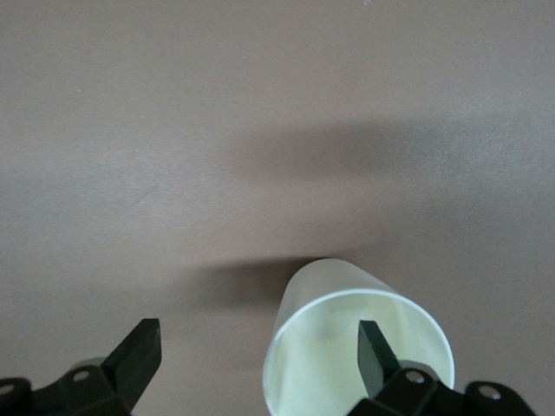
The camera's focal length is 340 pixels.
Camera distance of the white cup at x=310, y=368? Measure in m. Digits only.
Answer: 0.185
